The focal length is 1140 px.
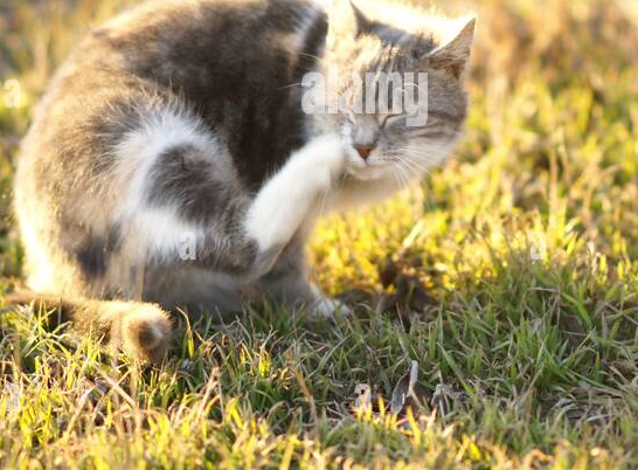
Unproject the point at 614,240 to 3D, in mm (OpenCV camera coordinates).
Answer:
(1012, 18, 3871)

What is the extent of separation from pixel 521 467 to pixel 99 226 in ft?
4.70

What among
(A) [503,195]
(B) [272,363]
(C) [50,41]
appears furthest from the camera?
(C) [50,41]

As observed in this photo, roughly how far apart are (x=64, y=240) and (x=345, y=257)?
977 mm

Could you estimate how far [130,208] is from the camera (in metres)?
3.44

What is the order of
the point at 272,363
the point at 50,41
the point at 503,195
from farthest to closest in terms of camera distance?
1. the point at 50,41
2. the point at 503,195
3. the point at 272,363

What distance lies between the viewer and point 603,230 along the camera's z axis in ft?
13.0

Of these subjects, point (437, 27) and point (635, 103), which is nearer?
point (437, 27)

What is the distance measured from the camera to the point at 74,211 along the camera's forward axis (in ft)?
11.4

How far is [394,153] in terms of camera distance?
3.51 m

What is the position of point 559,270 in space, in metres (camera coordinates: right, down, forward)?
(0.75, 0.11, 3.55)

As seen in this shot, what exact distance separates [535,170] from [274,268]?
1279 mm

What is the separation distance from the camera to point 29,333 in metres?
3.46

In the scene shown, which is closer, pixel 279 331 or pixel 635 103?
pixel 279 331

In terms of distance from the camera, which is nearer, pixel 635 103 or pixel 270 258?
pixel 270 258

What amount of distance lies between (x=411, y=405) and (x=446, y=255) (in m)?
0.68

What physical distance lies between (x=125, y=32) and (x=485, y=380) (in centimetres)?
160

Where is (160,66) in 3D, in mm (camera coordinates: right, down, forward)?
(-502, -537, 3602)

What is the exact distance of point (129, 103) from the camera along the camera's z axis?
3.51 meters

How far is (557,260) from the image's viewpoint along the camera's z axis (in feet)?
11.9

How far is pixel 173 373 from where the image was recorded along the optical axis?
10.8 feet

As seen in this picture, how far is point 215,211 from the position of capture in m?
3.48

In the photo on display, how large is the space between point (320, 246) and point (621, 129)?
1.29 m
